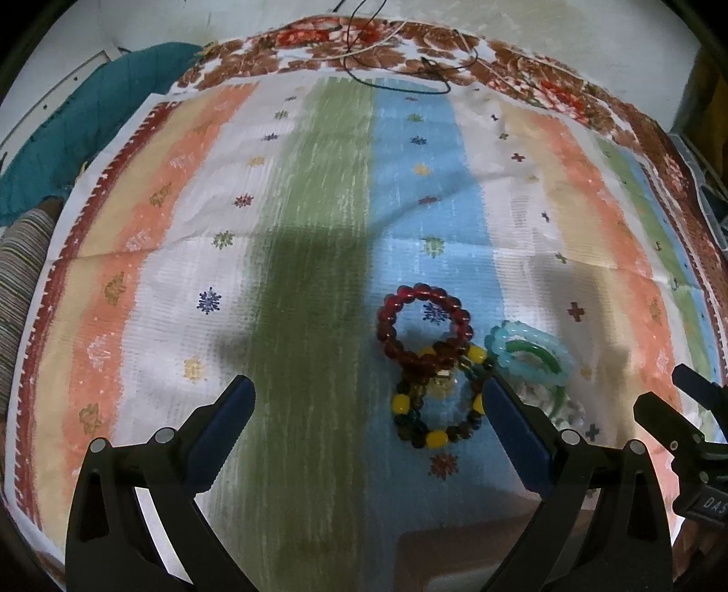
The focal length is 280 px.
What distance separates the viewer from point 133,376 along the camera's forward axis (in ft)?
0.55

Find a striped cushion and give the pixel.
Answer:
(18, 282)

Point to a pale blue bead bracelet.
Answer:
(528, 353)

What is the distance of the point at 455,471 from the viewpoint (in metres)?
0.16

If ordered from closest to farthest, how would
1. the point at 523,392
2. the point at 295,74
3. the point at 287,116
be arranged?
the point at 523,392, the point at 287,116, the point at 295,74

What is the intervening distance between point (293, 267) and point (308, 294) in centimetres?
2.8

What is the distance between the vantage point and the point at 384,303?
214 mm

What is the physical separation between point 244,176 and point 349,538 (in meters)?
0.35

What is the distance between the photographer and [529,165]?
30.3cm

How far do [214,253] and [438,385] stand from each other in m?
0.22

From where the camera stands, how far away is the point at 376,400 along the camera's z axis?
183 mm

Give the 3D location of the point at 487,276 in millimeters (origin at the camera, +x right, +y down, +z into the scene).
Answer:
(103, -21, 227)

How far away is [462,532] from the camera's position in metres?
0.14

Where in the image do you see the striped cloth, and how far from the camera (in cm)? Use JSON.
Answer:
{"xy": [318, 191], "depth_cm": 26.1}

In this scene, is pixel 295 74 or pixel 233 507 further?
pixel 295 74

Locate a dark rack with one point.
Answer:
[710, 201]

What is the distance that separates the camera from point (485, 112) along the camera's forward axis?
361 millimetres

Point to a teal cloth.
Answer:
[82, 132]

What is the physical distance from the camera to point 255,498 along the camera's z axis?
0.14 metres

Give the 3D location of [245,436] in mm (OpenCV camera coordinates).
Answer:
(-85, 93, 161)

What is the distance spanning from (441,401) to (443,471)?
52 mm

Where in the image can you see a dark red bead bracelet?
[425,325]

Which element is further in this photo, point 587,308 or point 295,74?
point 295,74
